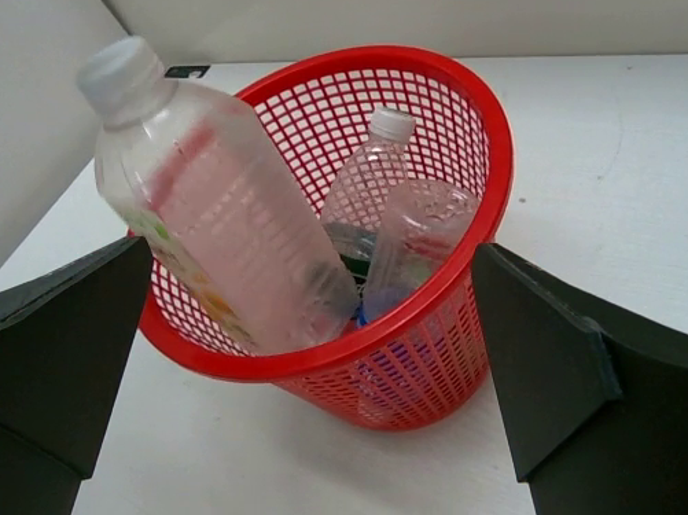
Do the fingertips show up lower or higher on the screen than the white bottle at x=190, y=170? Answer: lower
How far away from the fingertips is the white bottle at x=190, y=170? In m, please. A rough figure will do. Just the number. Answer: 0.12
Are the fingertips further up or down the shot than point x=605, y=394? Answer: up
